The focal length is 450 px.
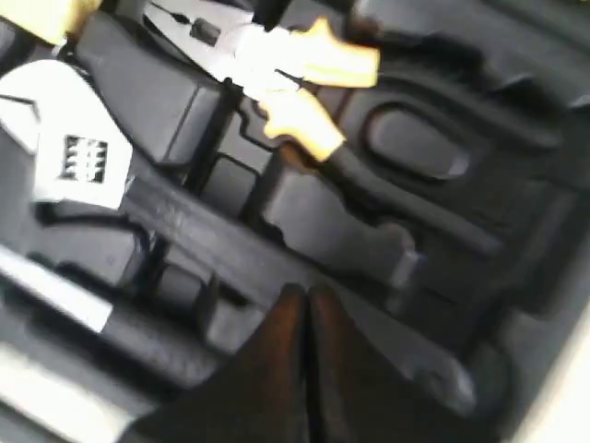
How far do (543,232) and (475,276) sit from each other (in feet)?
0.085

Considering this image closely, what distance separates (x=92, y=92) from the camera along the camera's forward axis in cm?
15.4

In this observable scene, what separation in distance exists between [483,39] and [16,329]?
183 mm

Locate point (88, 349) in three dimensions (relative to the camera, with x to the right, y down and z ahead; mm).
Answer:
(-74, 53, 166)

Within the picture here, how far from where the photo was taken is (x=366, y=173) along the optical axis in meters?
0.151

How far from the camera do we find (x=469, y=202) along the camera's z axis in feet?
0.499

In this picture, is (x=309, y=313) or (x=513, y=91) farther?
(x=513, y=91)

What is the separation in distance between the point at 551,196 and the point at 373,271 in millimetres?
62

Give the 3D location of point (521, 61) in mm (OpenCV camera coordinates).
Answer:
(67, -42, 135)

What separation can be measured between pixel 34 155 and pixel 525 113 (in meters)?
0.165

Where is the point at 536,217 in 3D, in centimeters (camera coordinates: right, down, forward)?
(7.9, 0.5, 14.9)

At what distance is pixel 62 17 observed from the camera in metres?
0.155

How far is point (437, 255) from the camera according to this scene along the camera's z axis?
153 mm

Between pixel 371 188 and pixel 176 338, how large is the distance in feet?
0.281

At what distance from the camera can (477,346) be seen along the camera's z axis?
15.1 cm

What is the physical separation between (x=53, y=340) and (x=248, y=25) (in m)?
0.131

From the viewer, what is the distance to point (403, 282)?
148 millimetres

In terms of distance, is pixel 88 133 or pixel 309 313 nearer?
pixel 309 313

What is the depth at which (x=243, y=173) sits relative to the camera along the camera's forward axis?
0.537 feet

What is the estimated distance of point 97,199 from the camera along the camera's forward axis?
0.160m
